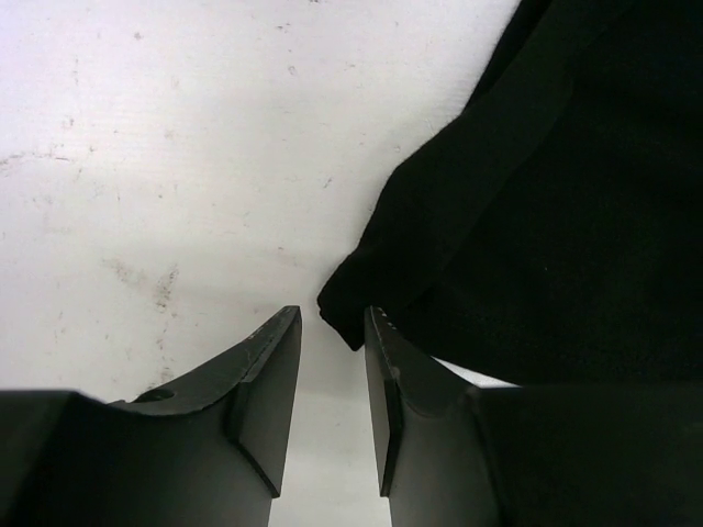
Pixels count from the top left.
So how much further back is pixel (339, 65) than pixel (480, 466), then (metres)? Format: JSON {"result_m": 0.121}
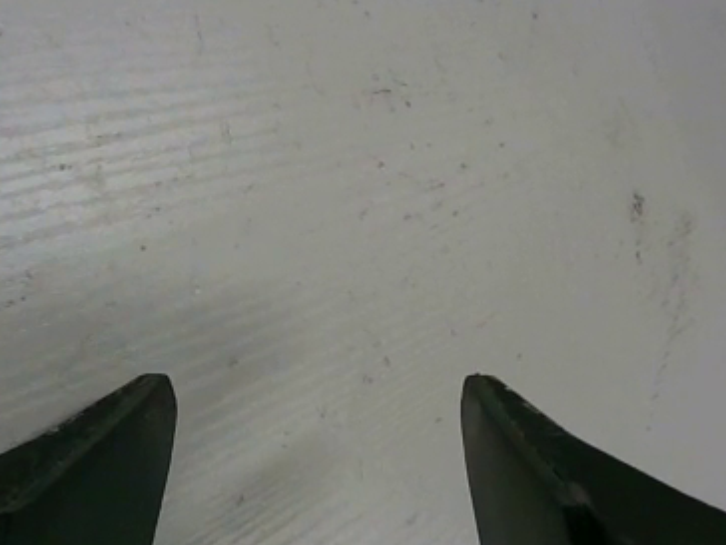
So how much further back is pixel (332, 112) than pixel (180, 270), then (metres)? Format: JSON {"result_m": 0.032}
